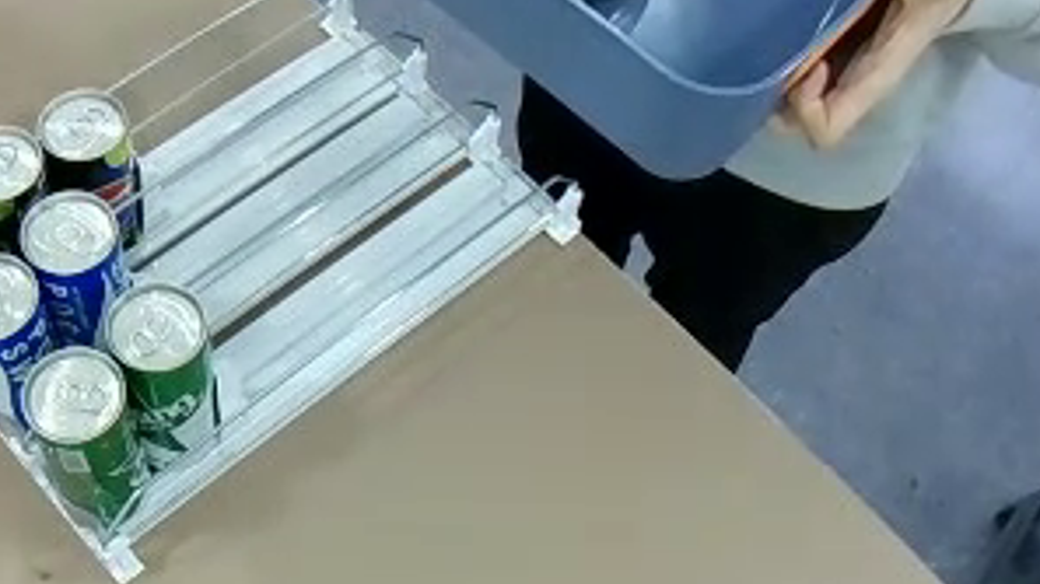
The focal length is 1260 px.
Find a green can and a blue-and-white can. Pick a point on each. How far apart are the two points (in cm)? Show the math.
Green can: at (155, 330), depth ~ 62.3 cm
Blue-and-white can: at (68, 236), depth ~ 64.1 cm
Gap in the image plane ~ 7.2 cm
Depth gap = 64.1 - 62.3 = 1.8 cm
Total distance = sqrt(gap in the image plane**2 + depth gap**2) = sqrt(7.2**2 + 1.8**2) = 7.4 cm
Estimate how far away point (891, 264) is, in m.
1.899
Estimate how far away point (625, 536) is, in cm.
74.0
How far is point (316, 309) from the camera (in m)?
0.784
